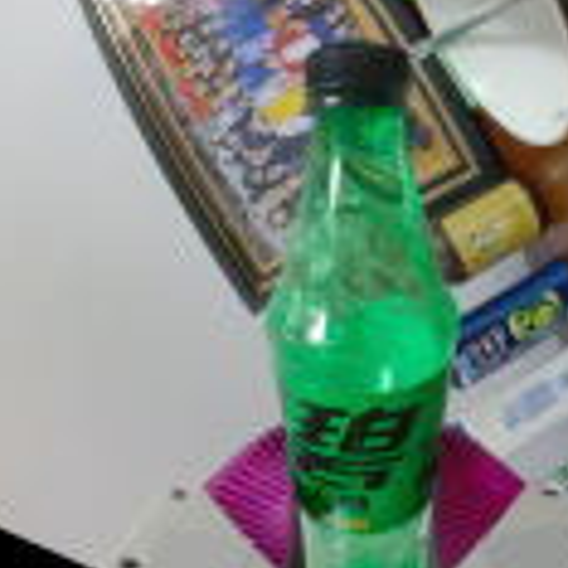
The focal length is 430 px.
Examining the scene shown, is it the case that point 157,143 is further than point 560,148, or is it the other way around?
point 157,143

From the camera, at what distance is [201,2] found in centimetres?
44.0

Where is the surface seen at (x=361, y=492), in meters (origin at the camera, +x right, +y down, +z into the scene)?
(0.019, 0.057, 0.105)

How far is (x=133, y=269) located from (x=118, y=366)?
18.1 centimetres

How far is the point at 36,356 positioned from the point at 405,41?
2.651 ft

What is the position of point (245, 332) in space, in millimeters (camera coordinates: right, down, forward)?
(-59, 71, 624)

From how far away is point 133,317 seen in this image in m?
0.65

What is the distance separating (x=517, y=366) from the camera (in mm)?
563

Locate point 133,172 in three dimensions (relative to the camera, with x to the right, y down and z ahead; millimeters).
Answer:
(-225, -157, 579)

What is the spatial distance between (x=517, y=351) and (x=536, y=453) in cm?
37.4

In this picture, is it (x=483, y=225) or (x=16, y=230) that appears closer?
(x=483, y=225)

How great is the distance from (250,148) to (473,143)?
0.26 metres

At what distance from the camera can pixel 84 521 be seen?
866 mm

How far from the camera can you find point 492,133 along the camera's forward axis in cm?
38.9

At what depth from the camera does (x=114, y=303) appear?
648mm

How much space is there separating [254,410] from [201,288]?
0.21m

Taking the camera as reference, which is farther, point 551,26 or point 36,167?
point 36,167

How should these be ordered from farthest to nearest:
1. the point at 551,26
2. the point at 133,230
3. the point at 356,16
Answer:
the point at 133,230 → the point at 356,16 → the point at 551,26

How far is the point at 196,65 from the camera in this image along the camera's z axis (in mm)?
474

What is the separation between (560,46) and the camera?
0.12 m

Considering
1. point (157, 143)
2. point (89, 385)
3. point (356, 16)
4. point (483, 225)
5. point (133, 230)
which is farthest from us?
point (89, 385)

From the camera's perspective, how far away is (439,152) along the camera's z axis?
431 millimetres

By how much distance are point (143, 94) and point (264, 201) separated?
0.716 feet
